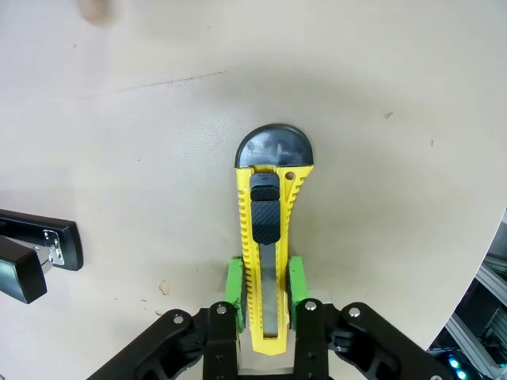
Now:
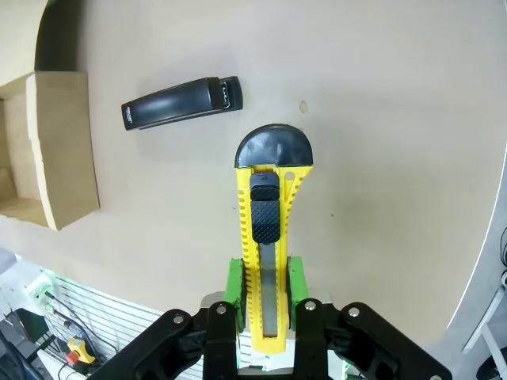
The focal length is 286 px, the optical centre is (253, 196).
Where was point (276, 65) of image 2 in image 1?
[133, 223]
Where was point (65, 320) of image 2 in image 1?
out of view
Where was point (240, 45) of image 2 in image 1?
[84, 176]
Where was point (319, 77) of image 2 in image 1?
[196, 257]
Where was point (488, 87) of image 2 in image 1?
[445, 283]
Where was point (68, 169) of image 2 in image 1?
out of view
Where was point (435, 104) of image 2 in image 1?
hidden
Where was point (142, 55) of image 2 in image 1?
out of view
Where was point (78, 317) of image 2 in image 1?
out of view
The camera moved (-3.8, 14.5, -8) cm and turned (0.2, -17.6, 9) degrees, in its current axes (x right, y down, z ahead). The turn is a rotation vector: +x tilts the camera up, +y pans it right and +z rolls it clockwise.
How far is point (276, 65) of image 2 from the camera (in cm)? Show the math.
In image 1: (133, 223)
Lens distortion: too large to triangulate
Depth by eye ≈ 24.6 cm
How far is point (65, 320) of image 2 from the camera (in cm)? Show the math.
In image 1: out of view, so can't triangulate
Depth by eye ≈ 72.5 cm
